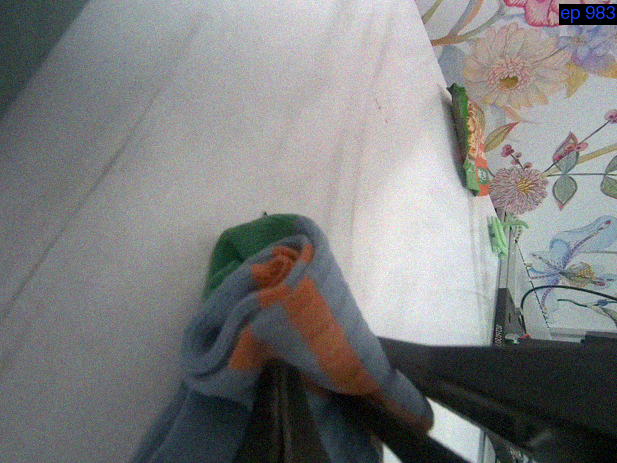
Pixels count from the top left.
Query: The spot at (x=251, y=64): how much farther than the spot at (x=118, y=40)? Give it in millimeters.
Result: It's 46 millimetres deeper.
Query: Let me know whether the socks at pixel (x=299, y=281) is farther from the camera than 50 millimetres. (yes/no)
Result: Yes
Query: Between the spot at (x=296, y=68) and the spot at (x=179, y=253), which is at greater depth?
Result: It would be the spot at (x=296, y=68).
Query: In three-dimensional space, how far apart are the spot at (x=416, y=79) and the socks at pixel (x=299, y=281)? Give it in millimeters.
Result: 340 millimetres
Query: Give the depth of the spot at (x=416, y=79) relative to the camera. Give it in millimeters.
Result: Approximately 326 millimetres.
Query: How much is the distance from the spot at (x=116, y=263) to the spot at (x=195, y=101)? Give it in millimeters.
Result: roughly 69 millimetres
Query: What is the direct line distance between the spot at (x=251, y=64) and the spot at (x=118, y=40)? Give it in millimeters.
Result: It comes to 63 millimetres.
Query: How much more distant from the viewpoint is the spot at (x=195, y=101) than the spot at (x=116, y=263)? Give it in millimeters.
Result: Estimated 30 millimetres.
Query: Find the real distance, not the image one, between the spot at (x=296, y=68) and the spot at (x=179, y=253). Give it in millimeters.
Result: That's roughly 131 millimetres.
